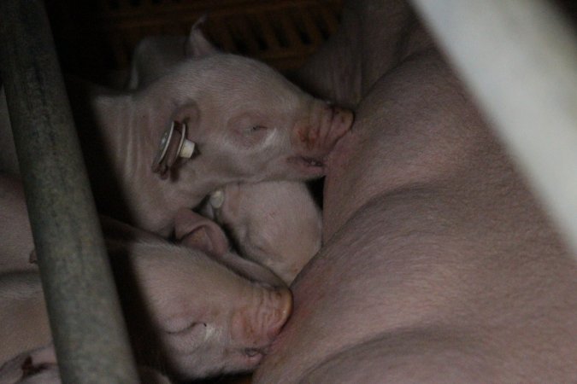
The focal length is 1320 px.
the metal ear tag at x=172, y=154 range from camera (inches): 25
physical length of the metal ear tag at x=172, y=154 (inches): 1
